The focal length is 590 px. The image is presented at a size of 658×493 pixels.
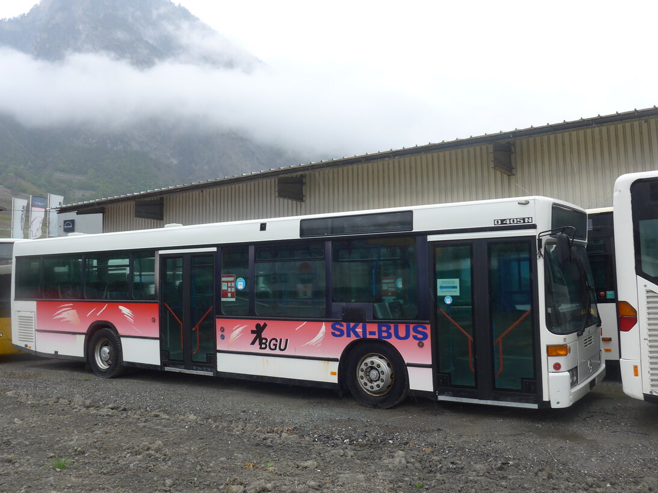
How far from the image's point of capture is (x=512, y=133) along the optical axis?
1214 cm

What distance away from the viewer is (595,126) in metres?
11.3

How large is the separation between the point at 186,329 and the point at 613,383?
6.95 metres

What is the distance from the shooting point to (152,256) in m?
10.3

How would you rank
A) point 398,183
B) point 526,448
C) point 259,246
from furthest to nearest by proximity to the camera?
point 398,183 → point 259,246 → point 526,448

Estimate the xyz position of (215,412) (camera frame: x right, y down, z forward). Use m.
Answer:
(-1.49, 2.18, 7.80)

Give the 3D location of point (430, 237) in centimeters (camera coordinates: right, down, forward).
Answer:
(129, -11, 757)

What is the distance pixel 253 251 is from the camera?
29.8 feet

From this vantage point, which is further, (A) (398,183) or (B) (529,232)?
(A) (398,183)

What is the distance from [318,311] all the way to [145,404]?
2797 mm

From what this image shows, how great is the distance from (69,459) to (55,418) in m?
2.00

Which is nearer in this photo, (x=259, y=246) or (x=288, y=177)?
(x=259, y=246)

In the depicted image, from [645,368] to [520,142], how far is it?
25.0ft

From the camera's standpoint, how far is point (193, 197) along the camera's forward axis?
1957 cm

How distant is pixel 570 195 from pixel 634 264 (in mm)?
6225

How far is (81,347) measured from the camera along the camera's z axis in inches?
444

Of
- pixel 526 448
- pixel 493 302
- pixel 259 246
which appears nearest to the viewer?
pixel 526 448

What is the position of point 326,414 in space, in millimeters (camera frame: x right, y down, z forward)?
(-32, 2150, 7624)

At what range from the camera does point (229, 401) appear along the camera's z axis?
8.60 m

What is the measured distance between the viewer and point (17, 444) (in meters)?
6.13

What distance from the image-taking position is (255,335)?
8980 mm

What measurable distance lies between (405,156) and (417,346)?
715cm

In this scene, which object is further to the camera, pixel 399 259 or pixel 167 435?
pixel 399 259
